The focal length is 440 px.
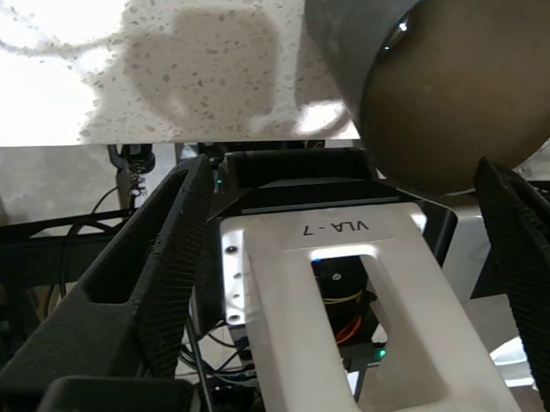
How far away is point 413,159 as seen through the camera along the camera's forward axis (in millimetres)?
158

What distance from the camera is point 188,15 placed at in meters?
0.21

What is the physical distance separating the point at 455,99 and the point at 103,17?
0.16m

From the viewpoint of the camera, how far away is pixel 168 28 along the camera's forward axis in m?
0.22

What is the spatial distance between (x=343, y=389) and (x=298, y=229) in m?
0.15

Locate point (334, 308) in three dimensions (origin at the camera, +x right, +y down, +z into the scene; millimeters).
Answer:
(67, 115, 497)

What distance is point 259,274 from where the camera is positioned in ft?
1.19

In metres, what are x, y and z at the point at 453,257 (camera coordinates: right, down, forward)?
(0.193, 0.056, 0.466)

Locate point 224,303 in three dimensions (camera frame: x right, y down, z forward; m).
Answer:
(-0.050, 0.098, 0.459)

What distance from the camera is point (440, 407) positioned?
11.13 inches

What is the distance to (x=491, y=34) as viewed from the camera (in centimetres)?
16.1

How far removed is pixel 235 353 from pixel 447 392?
28.7 cm

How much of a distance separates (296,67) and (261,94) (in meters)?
0.02

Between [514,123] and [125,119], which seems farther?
[125,119]

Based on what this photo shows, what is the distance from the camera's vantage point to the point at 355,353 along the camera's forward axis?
0.50 m

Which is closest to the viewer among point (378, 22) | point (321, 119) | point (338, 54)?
point (378, 22)

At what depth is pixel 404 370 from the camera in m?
0.36

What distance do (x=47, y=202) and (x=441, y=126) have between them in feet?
4.49

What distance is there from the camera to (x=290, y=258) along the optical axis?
0.38 m

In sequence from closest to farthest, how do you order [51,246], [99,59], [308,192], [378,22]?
[378,22]
[99,59]
[51,246]
[308,192]

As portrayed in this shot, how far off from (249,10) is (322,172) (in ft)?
0.96

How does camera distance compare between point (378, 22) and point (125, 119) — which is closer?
point (378, 22)

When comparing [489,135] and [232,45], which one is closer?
[489,135]
